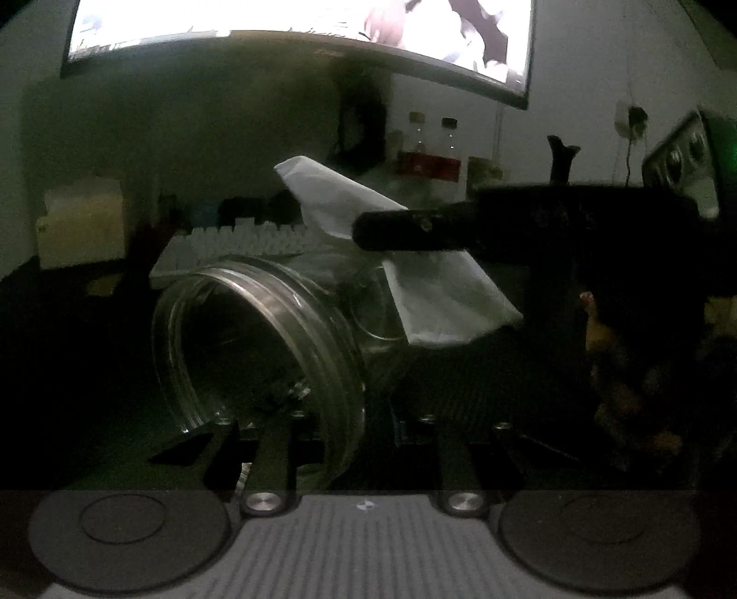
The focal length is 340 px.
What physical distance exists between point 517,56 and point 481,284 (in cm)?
42.6

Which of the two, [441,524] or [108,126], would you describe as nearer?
[441,524]

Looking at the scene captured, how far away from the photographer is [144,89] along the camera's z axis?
1.307ft

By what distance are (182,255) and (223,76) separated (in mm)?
359

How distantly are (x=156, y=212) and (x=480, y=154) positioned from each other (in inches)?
26.20

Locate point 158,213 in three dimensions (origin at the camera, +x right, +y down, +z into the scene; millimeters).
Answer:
(-364, -181, 506)

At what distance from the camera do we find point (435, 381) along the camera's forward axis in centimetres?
23.1

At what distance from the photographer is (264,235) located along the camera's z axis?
40.9cm

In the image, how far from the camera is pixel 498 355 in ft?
0.88

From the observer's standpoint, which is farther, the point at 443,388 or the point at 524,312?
the point at 524,312

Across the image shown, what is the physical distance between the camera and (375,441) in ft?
0.58

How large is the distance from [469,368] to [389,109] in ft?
1.76

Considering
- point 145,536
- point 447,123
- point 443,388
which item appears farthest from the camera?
point 447,123

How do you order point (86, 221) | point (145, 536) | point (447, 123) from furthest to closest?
point (447, 123)
point (86, 221)
point (145, 536)

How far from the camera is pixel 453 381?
232 mm

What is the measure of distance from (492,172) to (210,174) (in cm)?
48.8

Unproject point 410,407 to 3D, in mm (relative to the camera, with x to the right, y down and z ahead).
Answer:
(27, 55, 205)

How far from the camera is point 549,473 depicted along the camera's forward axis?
0.07 m

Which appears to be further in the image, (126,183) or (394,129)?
(394,129)

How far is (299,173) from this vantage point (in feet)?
0.56

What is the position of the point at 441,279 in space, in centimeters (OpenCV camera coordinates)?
(3.6, -1.8, 16.1)

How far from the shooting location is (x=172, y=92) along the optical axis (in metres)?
0.42

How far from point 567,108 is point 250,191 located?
823mm
